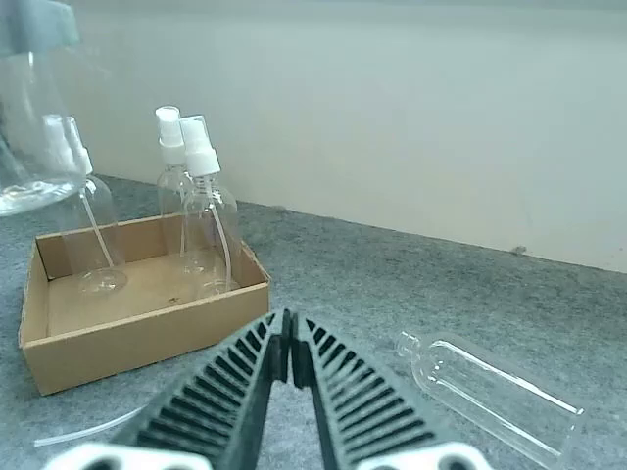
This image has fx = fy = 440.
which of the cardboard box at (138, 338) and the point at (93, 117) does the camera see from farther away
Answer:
The point at (93, 117)
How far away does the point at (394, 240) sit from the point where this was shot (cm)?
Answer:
46.4 cm
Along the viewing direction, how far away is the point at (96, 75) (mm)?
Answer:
552 mm
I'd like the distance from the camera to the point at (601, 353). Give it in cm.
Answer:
32.0 cm
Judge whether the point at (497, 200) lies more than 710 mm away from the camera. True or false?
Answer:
False
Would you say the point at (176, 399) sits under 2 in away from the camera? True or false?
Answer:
False
